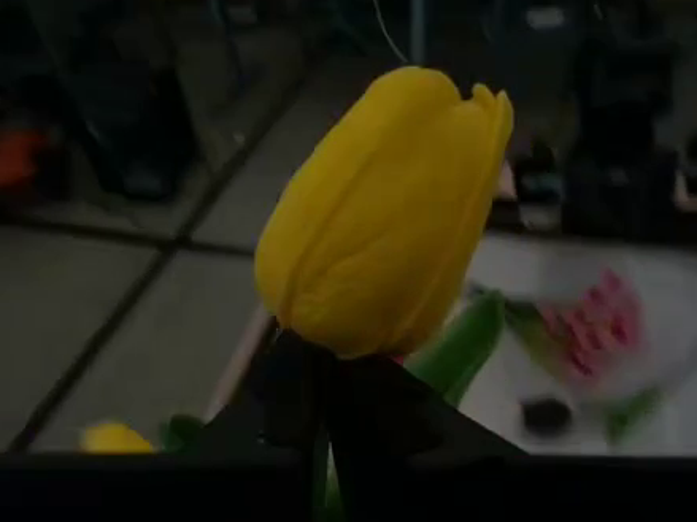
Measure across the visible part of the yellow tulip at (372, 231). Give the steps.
Real size ≈ 5.2 cm
Opposite edges: (327, 348), (436, 70)
Size in the image = √((436 − 327)² + (348 − 70)²) = 299 px
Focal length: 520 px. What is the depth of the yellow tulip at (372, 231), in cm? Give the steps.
Depth = focal length × real size ÷ size in the image = 520 × 5.2 ÷ 299 = 9.0 cm
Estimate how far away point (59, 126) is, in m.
2.81
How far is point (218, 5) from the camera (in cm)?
310.7
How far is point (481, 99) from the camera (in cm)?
9.2
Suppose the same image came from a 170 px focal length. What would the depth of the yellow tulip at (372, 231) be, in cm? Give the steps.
Depth = focal length × real size ÷ size in the image = 170 × 5.2 ÷ 299 = 3.0 cm
